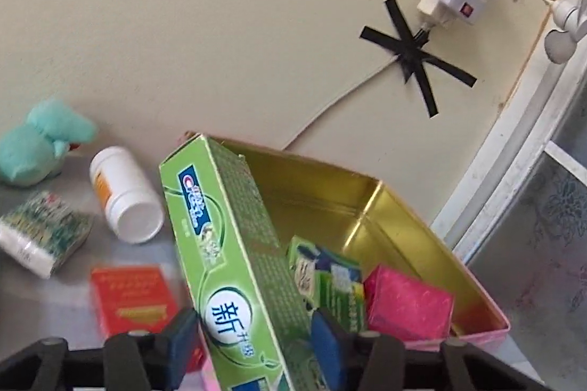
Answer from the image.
Horizontally in the image, the toothpaste box near (231, 275) is, relative to the tissue pack, to the right.
Seen from the camera, the offset of the red box near (133, 301) from the toothpaste box near (231, 275) is 75 millimetres left, 36 millimetres down and 125 millimetres forward.
For the plush toy to be centred across the width of the image, it must move to the right.
The vertical direction in the picture that takes the red box near (133, 301) to the tissue pack is up.
